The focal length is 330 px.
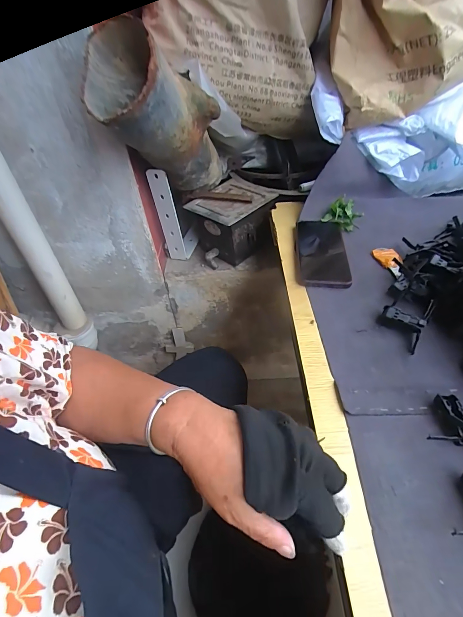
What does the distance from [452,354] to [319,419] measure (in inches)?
7.56

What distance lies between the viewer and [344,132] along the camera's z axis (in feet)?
1.924

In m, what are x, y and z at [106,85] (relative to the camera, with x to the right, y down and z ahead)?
(-0.161, -0.287, 0.421)

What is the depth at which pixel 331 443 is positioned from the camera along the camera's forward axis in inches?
12.67

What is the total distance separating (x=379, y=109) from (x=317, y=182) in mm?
148

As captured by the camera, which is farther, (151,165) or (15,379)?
(151,165)

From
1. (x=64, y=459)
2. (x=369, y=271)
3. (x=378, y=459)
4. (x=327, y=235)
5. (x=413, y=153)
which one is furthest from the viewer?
(x=327, y=235)

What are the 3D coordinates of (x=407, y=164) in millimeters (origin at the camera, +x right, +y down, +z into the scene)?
(351, -288, 652)

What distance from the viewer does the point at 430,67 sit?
539 millimetres

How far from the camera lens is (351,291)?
46.6 centimetres

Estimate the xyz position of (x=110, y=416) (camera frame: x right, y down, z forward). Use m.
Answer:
(-0.108, 0.096, 0.292)

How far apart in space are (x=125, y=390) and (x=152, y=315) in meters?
0.471

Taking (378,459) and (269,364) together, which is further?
(269,364)

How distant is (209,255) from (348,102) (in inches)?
14.13

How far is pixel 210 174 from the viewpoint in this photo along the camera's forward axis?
0.617 metres

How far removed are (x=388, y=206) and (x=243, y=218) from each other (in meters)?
0.306

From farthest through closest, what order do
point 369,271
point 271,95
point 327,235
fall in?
point 327,235, point 271,95, point 369,271

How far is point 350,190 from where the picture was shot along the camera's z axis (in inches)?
25.24

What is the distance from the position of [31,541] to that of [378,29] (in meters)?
0.748

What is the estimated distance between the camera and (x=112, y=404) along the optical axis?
11.46 inches

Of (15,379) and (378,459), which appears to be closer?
(15,379)

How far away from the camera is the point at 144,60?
0.409 m

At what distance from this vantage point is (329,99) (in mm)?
572
